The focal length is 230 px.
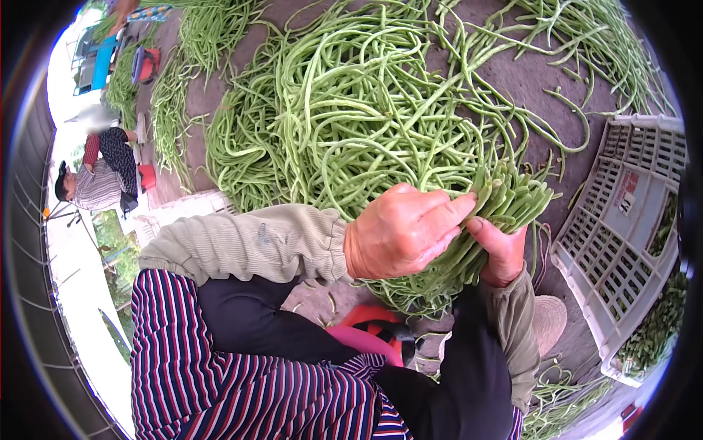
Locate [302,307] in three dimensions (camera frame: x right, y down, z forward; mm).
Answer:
(-181, 310, 757)

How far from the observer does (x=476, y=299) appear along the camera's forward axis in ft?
1.045

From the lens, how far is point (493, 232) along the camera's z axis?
181 mm

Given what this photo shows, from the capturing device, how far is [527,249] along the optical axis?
38.8 cm

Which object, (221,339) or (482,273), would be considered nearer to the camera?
(221,339)

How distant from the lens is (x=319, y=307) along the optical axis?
0.716 m

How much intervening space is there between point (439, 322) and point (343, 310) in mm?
299

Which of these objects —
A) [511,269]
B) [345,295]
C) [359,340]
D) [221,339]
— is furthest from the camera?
[345,295]

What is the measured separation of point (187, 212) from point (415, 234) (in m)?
0.598

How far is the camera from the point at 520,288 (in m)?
0.196

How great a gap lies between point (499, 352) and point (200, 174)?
103.6 centimetres

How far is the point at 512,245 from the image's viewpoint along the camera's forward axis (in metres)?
0.182

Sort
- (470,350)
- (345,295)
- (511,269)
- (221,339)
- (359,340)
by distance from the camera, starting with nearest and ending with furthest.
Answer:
(221,339), (511,269), (470,350), (359,340), (345,295)

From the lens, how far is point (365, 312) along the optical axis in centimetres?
58.4

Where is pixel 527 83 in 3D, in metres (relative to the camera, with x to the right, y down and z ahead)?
(0.347, -0.274, 0.280)

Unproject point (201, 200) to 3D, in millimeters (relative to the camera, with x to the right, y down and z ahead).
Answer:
(-468, -63, 579)

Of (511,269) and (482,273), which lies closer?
(511,269)

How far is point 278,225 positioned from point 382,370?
0.347m

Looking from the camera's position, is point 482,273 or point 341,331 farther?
point 341,331

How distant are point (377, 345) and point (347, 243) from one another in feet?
1.247

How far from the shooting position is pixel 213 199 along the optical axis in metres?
0.589

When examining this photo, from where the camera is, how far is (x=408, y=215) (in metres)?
0.167

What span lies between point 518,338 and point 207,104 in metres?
1.013
